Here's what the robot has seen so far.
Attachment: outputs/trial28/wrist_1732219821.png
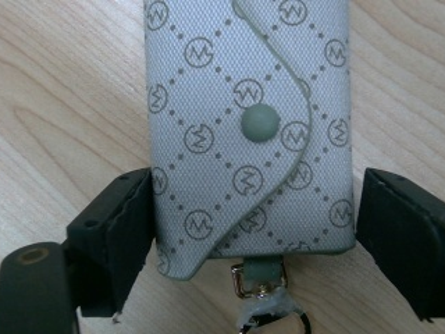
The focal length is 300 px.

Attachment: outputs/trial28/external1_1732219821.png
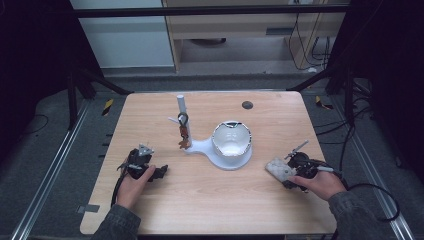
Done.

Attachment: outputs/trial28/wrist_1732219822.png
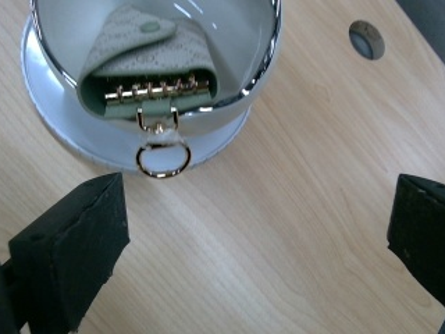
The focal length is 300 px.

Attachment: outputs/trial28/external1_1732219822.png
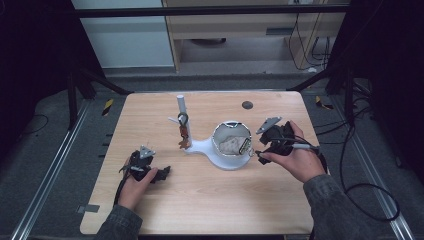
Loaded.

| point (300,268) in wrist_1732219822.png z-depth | 24.3 cm |
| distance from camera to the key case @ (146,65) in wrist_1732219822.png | 13.8 cm |
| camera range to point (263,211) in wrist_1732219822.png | 24.5 cm |
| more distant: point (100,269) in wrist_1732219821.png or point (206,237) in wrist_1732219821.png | Point (206,237) in wrist_1732219821.png |
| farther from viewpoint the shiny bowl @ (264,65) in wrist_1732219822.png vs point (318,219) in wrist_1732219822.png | Point (318,219) in wrist_1732219822.png |
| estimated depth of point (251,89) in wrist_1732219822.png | 15.7 cm |
